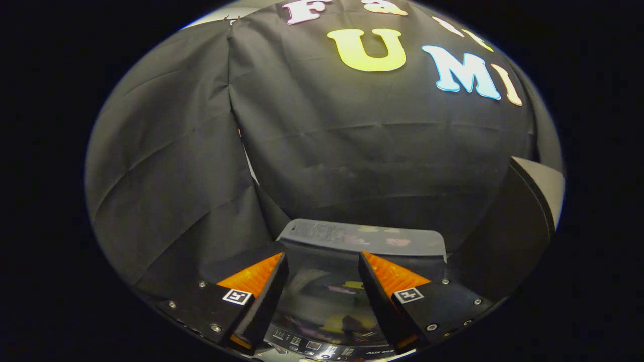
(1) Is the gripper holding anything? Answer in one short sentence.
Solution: No, nothing can be seen held between its open fingers.
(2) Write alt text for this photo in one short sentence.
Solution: Fisheye view of an open gripper with orange fingertips over a shiny dark object, with colorful letters on black fabric behind.
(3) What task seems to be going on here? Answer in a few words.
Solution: Approaching a shiny dark appliance-like object
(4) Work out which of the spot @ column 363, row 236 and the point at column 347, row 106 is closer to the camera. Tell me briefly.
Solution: The spot @ column 363, row 236, I think.
